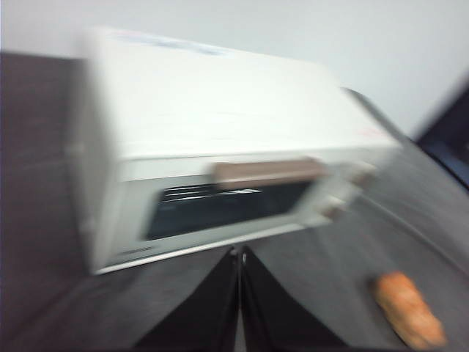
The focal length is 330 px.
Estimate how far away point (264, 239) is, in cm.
52.3
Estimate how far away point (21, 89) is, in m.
0.561
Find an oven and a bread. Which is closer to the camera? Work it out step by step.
Oven: pixel (220, 146), depth ≈ 30.5 cm
Bread: pixel (406, 307), depth ≈ 48.8 cm
Comparison: 30.5 < 48.8
Closer to the camera: oven
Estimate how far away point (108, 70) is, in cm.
32.3
